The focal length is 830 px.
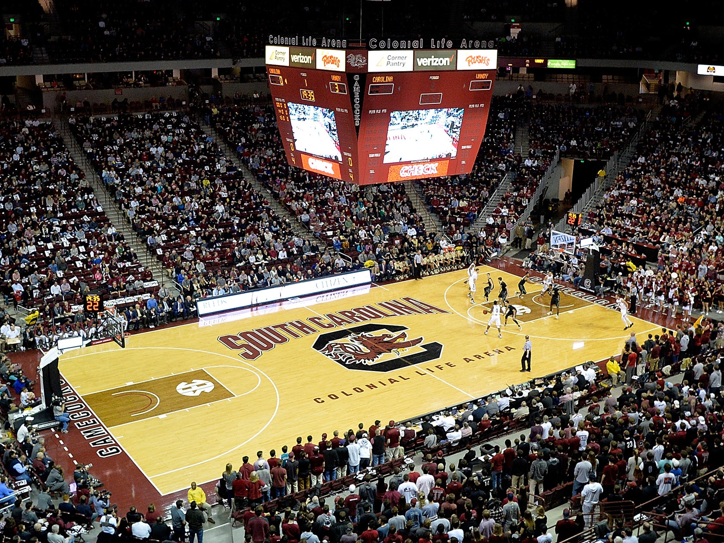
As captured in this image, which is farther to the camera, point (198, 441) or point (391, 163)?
point (391, 163)

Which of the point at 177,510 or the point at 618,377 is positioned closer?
the point at 177,510

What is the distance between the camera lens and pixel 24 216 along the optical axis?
34.7 meters

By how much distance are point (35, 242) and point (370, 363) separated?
15184 millimetres

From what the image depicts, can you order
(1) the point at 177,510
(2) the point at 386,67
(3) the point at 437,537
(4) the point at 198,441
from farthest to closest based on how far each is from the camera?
(2) the point at 386,67, (4) the point at 198,441, (1) the point at 177,510, (3) the point at 437,537

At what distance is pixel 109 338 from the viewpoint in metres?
30.2

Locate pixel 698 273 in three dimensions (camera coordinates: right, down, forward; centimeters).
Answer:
(1341, 8, 3320)

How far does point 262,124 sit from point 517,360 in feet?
75.4

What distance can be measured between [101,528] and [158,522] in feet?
5.82

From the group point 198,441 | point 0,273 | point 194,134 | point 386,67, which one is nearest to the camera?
point 198,441

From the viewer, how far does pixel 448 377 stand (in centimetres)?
2629

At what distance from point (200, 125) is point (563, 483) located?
31674mm

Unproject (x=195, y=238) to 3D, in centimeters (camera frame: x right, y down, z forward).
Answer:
(-721, -141, 3625)

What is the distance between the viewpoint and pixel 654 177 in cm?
4011

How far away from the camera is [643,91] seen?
158ft

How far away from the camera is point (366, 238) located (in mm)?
38593

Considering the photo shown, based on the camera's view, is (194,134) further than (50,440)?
Yes

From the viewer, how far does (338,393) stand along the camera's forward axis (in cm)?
2517

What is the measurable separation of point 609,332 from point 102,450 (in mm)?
18023

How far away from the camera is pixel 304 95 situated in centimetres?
2816

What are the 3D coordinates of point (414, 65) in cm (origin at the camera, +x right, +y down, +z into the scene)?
(168, -662, 2682)

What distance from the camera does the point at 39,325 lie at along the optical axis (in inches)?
1153

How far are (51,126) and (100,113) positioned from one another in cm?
327
